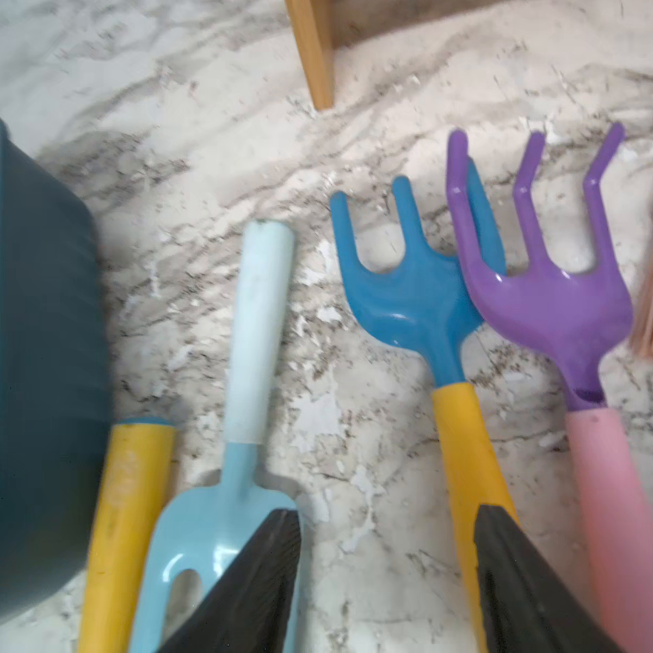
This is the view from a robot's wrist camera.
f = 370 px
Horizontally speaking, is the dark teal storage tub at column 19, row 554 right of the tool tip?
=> Nope.
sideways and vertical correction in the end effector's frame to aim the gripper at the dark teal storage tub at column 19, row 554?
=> Left: 130 millimetres, then down: 40 millimetres.
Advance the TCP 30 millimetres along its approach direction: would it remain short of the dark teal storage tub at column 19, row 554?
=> Nope.
